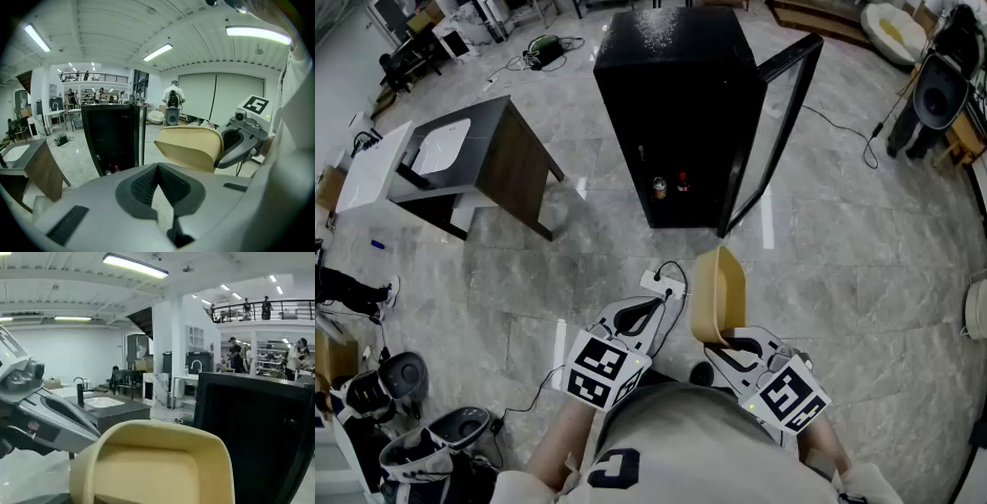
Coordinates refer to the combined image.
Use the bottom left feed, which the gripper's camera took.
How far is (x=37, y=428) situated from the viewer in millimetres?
134

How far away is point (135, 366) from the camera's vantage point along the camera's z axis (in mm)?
5156

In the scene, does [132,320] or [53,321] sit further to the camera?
[132,320]

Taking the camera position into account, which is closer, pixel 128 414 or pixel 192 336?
pixel 128 414

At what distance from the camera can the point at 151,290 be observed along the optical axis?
4.109 m

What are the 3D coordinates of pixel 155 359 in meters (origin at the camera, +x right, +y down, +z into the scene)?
(-0.037, -0.516, 4.906)

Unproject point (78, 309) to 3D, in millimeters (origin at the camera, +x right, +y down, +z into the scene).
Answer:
(-1946, -1937, 4141)

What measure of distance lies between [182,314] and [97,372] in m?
2.958

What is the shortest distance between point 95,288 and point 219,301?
13.321ft

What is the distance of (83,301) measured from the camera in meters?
4.134

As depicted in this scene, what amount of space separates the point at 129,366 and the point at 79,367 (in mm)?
1588

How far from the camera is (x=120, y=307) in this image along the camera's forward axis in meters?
5.055

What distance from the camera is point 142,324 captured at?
5.418 metres

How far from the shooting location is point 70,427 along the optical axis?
152mm

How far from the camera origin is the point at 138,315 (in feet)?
17.660

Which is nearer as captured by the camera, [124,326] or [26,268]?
[26,268]

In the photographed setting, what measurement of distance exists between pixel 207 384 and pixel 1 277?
3.311m
